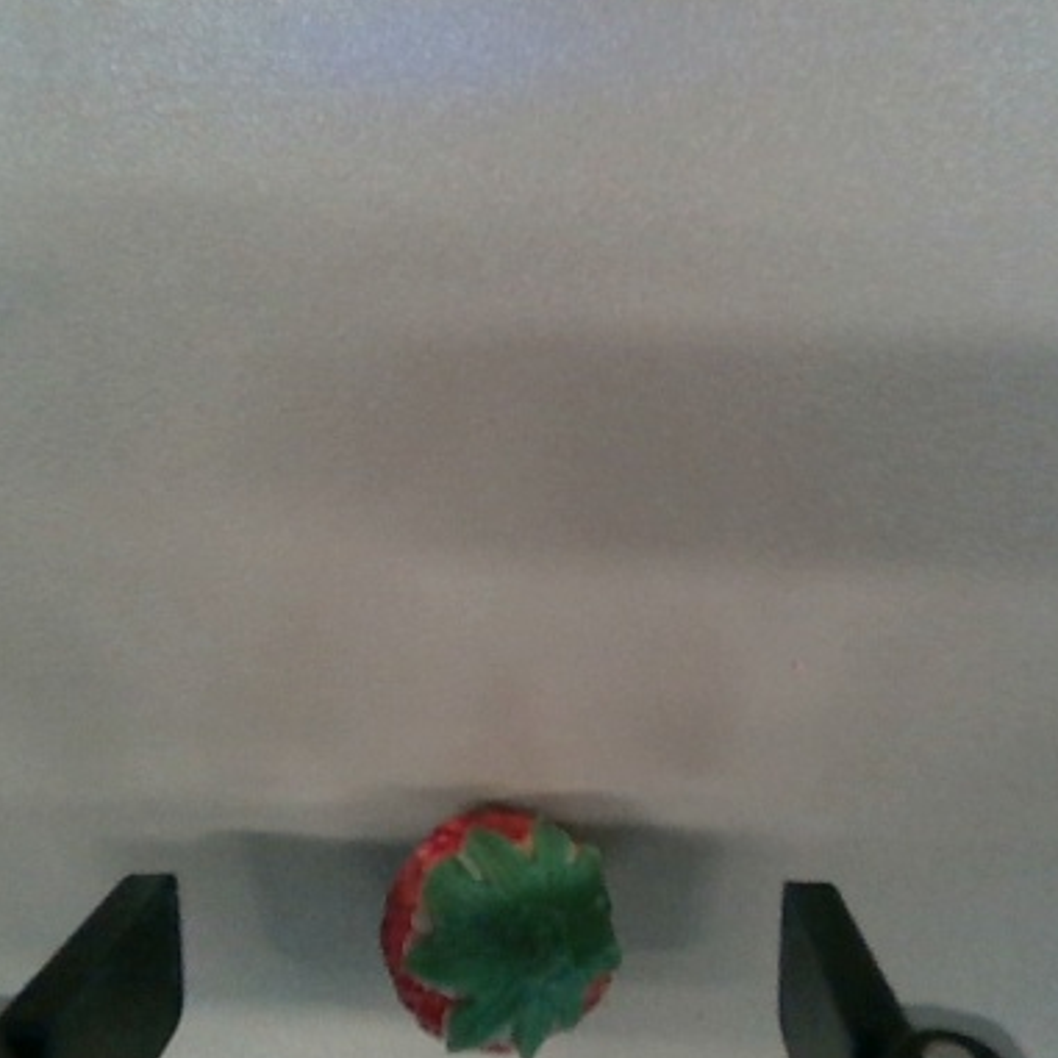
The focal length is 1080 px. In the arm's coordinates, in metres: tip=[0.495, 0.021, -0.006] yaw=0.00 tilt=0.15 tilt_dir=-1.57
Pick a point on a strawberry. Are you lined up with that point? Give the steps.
Strawberry: pixel (504, 956)
Going straight down, the gripper lands at: (491, 909)
Offset right in the picture: about 0.003 m
Offset up in the picture: about 0.010 m (as if seen from straight overhead; perspective puts the point's pixel below the landing spot)
Picture right, in the arm's axes = (cos(yaw), sin(yaw)) = (cos(0.00), sin(0.00)) = (1.000, 0.000)
Picture up, in the arm's axes = (-sin(yaw), cos(yaw)) = (0.000, 1.000)
Move = offset right * picture right + offset up * picture up = 0.003 * (1.000, 0.000) + 0.010 * (0.000, 1.000) = (0.003, 0.010) m
Goal = tip + move = (0.495, 0.021) + (0.003, 0.010) = (0.498, 0.031) m
Length of the move = sqrt(0.003^2 + 0.010^2) = 0.010 m
Lined up (within 0.02 m)? 0.010 < 0.02, so yes
